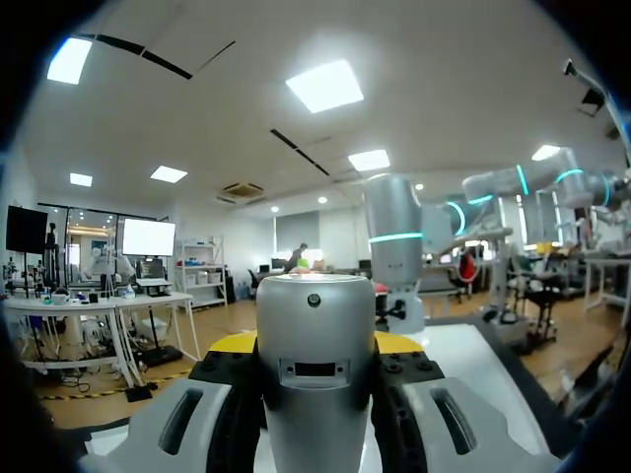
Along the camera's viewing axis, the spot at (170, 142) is 7 feet out.
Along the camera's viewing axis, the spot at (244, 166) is 10 feet out.
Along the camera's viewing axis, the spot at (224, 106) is 6 feet out.
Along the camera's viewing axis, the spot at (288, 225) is 19 feet out.
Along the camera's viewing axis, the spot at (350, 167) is 12 feet out.
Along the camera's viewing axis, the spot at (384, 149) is 10 feet out.
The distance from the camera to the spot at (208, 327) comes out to 9 feet.
